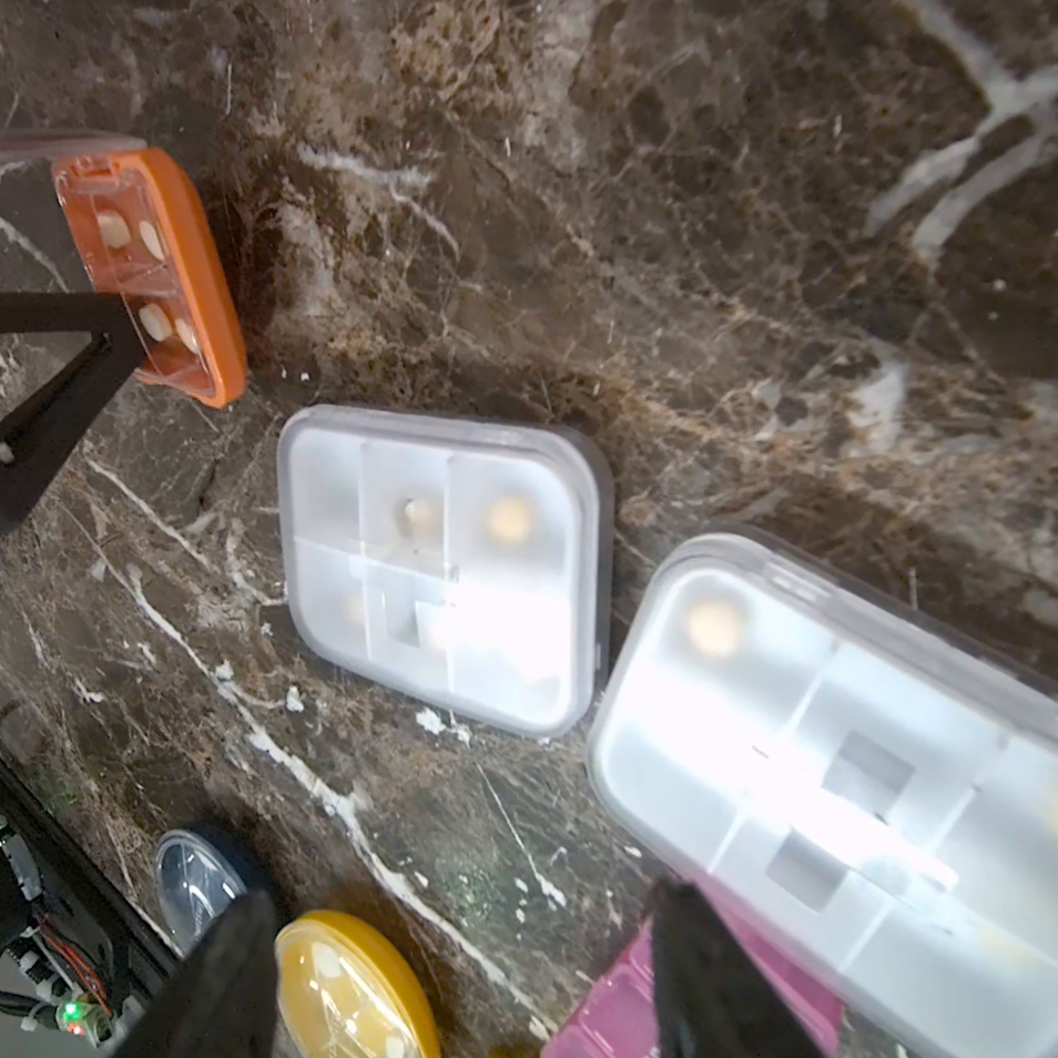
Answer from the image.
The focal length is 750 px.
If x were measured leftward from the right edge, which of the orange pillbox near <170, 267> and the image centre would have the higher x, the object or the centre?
The object
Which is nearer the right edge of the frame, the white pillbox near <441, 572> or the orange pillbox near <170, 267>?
The white pillbox
